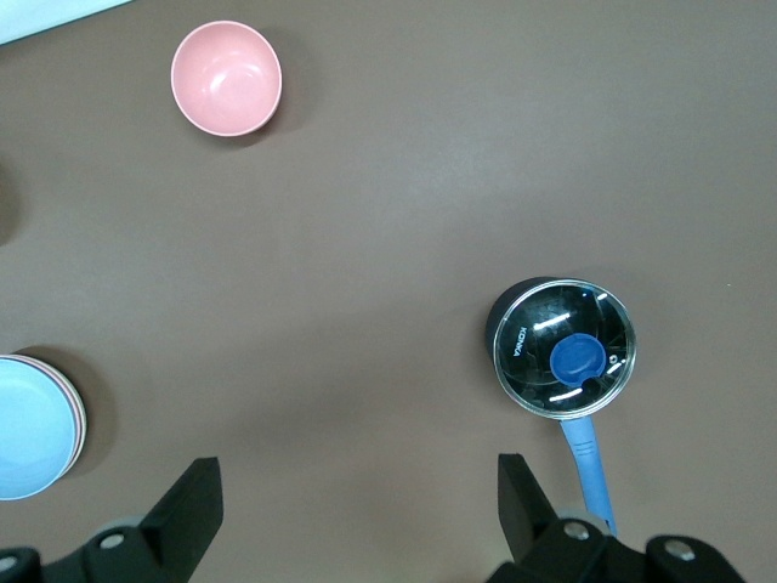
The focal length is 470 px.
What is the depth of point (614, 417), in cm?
65.3
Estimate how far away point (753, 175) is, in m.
0.61
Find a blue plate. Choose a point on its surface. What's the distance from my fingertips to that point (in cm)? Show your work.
Where the fingertips would meet: at (360, 464), depth ≈ 16.4 cm
Blue plate: at (28, 426), depth ≈ 65.3 cm
Forward = object depth − fingertip depth = 65.3 − 16.4 = 48.9 cm
Right of the fingertips ≈ -49.8 cm
Down from the fingertips ≈ 12.8 cm
Distance = √(forward² + right² + down²) = √(48.9² + (-49.8)² + 12.8²) = 71.0 cm
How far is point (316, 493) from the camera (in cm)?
67.9
